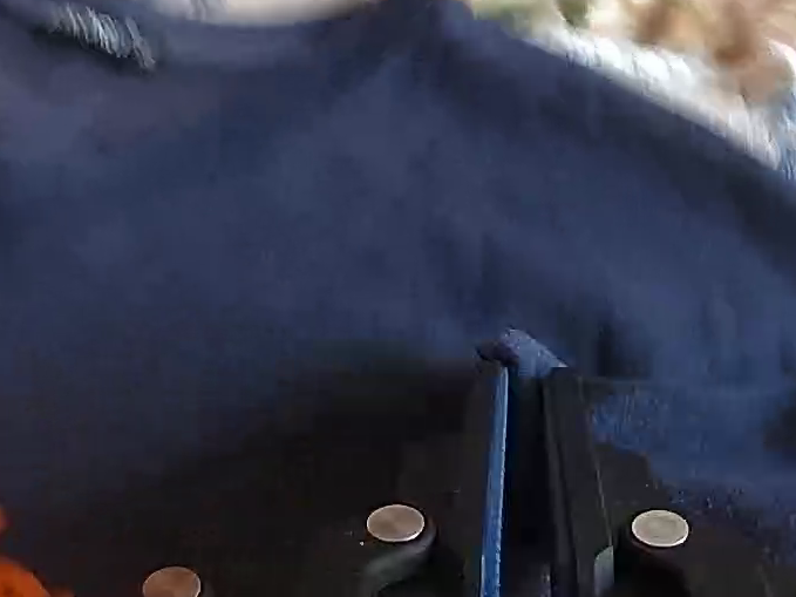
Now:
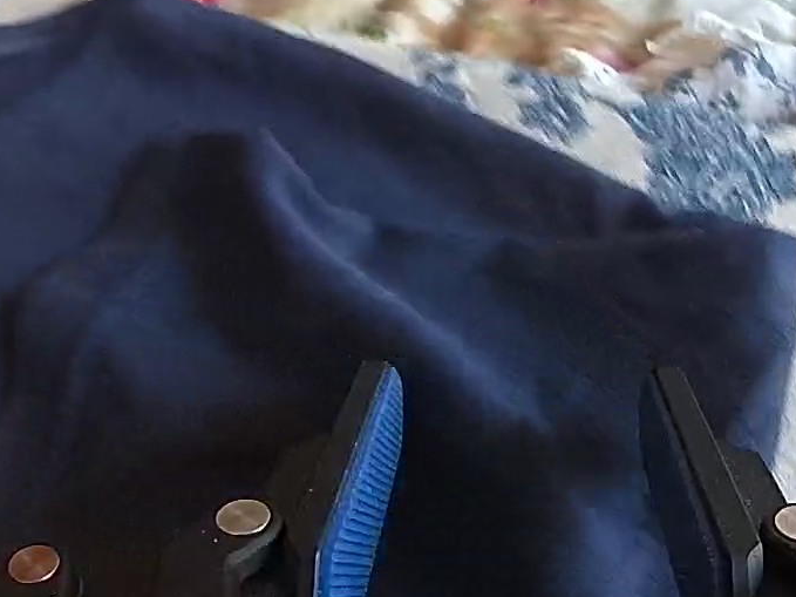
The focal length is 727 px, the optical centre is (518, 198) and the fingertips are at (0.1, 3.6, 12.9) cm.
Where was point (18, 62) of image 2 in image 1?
[276, 74]
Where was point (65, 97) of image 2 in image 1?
[349, 125]
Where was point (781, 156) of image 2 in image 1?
out of view
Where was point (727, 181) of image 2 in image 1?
out of view
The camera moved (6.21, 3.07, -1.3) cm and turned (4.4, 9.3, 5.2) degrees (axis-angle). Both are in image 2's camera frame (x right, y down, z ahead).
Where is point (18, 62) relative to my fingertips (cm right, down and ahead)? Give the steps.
Same point in image 1: (276, 74)
Lens distortion: too large to triangulate
Depth ≈ 18.4 cm
Right of the camera ≈ -15.6 cm
Down from the camera ≈ -4.2 cm
Offset = (right, down, depth) - fingertips = (-15.6, -4.2, 18.4) - (0.1, 3.6, 12.9) = (-15.7, -7.8, 5.5) cm
Between the fingers? no
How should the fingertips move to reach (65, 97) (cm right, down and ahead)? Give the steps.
Same point in image 1: (349, 125)
Lens distortion: too large to triangulate
Depth ≈ 17.7 cm
Right of the camera ≈ -13.0 cm
Down from the camera ≈ -2.9 cm
Offset = (right, down, depth) - fingertips = (-13.0, -2.9, 17.7) - (0.1, 3.6, 12.9) = (-13.1, -6.5, 4.8) cm
Between the fingers? no
